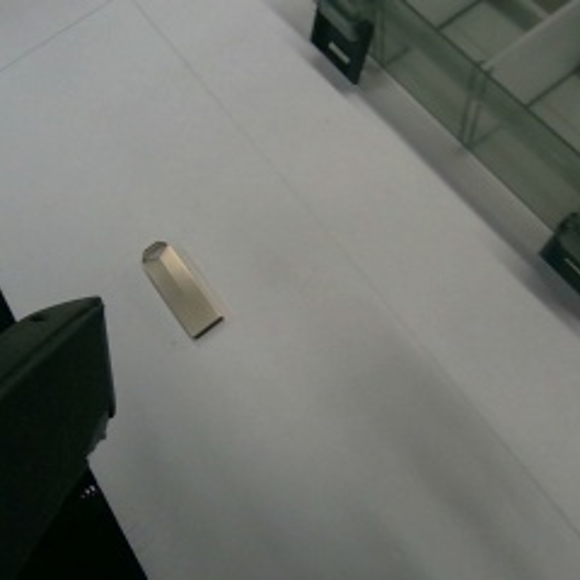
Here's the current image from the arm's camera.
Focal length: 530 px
Is the small shiny metal strip near <189, 298>'s width under 1 inch? Write 1 for yes and 0 for no.
Answer: 1
From where this photo was taken, how far away is the small shiny metal strip near <189, 298>, in inches? Leave out the unit.
Answer: 7.2
